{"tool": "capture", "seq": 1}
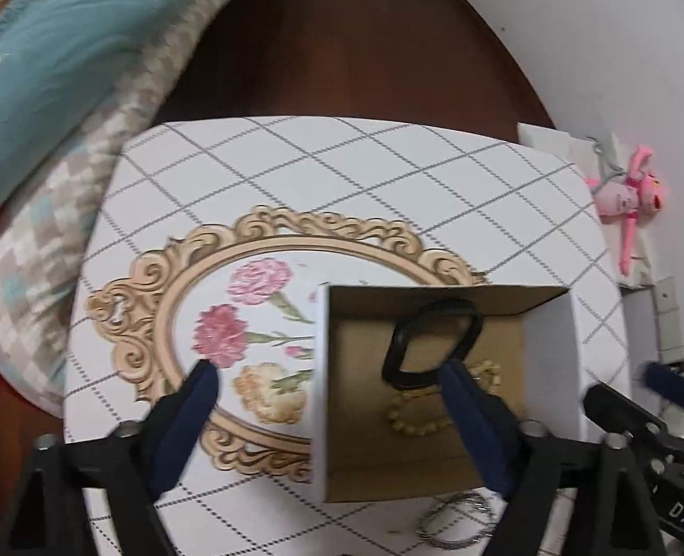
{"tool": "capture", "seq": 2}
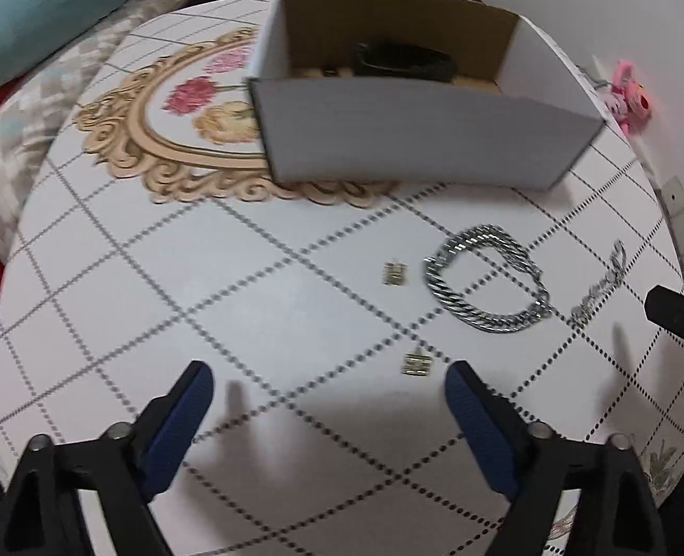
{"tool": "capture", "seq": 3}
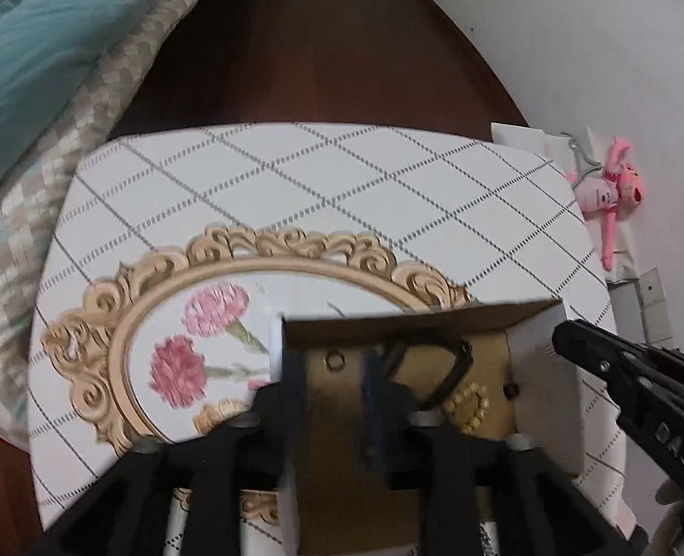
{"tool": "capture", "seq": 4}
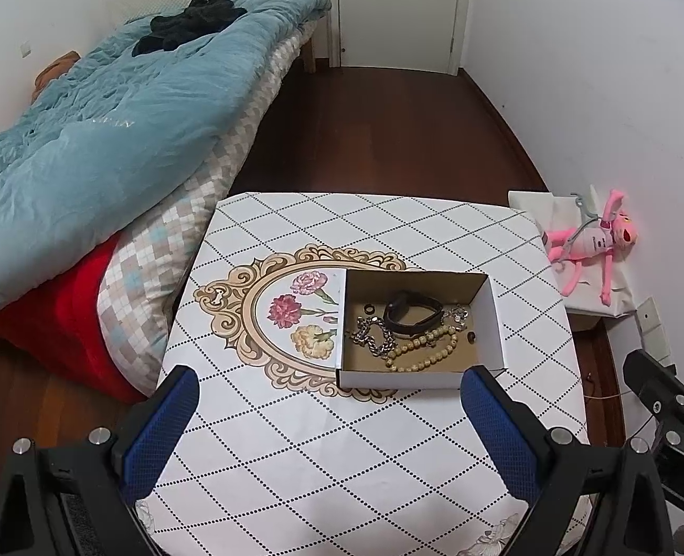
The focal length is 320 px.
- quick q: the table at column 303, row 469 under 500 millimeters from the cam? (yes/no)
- Yes.
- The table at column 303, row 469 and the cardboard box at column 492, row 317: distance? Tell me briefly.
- Estimated: 273 millimeters.
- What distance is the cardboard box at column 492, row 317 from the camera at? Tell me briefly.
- I'd estimate 343 millimeters.
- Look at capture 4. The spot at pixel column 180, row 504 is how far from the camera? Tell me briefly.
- It's 272 millimeters away.
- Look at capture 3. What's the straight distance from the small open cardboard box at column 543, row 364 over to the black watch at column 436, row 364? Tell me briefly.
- About 80 millimeters.
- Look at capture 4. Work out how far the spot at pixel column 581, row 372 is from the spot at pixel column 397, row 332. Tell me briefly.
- Roughly 830 millimeters.
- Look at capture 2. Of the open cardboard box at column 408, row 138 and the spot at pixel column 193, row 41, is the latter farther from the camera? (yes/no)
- Yes.
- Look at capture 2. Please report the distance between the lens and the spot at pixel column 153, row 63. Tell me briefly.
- Close to 222 millimeters.
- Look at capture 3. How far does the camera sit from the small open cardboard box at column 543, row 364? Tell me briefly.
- Depth: 189 millimeters.
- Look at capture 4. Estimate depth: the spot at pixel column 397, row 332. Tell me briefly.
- Roughly 384 millimeters from the viewpoint.
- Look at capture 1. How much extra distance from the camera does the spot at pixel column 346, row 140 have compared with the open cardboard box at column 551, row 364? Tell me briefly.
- The gap is 96 millimeters.
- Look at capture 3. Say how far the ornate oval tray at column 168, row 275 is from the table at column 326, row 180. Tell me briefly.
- My estimate is 150 millimeters.
